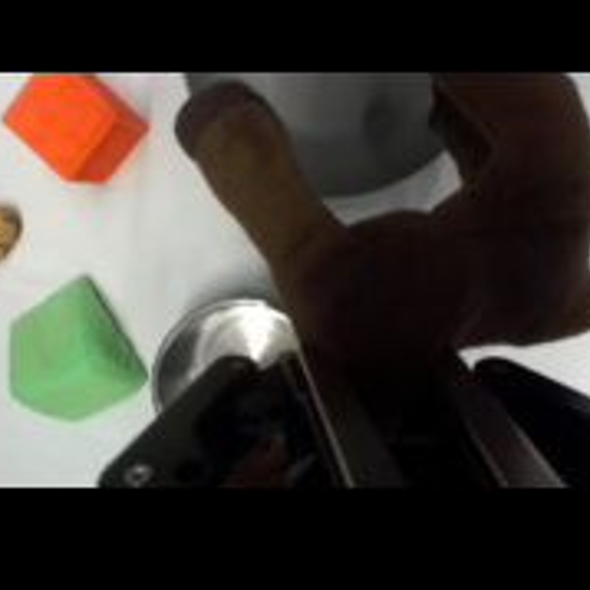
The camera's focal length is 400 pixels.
Q: Compute the depth of the white table near (182, 232) in camera coordinates. Report lengths in cm.
A: 29.9 cm
Q: Is a green block visible?
A: yes
Q: Give a pixel on the orange block, and its distance along the optical axis in cm.
A: (74, 123), 23.6 cm
Q: Which is closer: point (311, 255), the grey bowl near (337, 126)?
A: point (311, 255)
